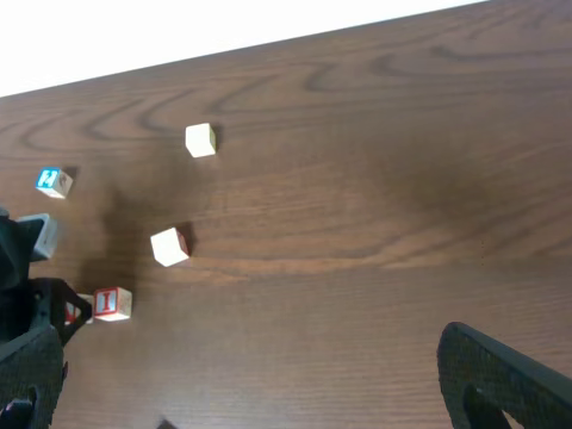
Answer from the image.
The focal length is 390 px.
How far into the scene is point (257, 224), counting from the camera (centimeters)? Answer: 45.1 cm
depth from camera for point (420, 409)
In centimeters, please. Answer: 35.8 cm
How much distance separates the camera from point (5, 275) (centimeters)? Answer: 28.3 cm
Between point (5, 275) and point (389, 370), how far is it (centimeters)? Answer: 34.4 cm
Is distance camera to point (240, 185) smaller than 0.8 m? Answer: Yes
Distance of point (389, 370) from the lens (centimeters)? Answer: 37.4 cm
